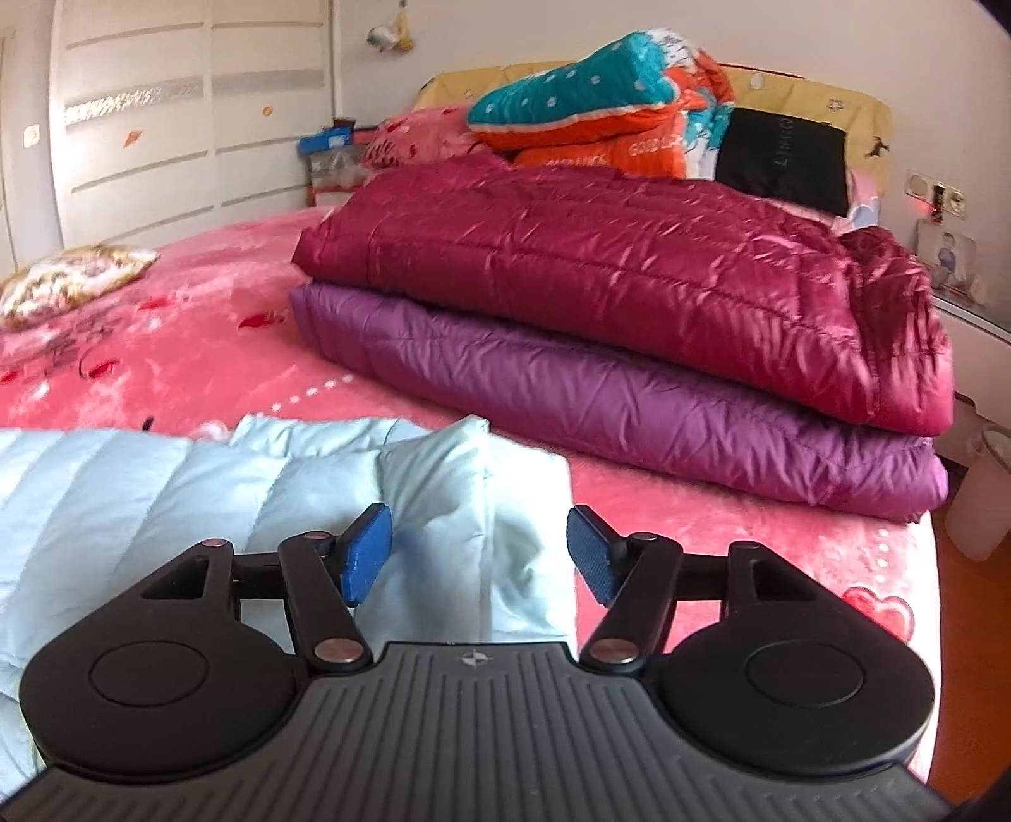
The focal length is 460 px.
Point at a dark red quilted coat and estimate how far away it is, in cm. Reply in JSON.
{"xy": [696, 275], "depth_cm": 24.6}
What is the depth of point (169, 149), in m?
1.454
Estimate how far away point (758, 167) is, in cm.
88.4
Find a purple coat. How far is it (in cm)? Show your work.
Location: (567, 392)
Edges: (603, 456), (629, 353)
Size in pixels = sqrt((629 - 603)**2 + (456 - 353)**2) = 106 px
Actual size ~ 6.8 cm
Depth = focal length * actual size / size in pixels = 460 * 6.8 / 106 = 29.5 cm
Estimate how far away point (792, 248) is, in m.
0.270
